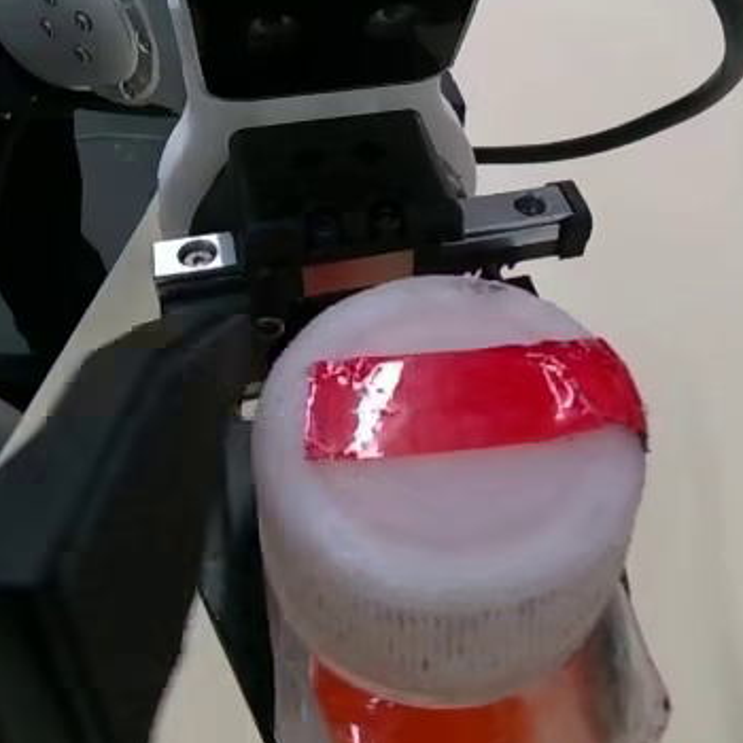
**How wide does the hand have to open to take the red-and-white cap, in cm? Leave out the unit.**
4.0

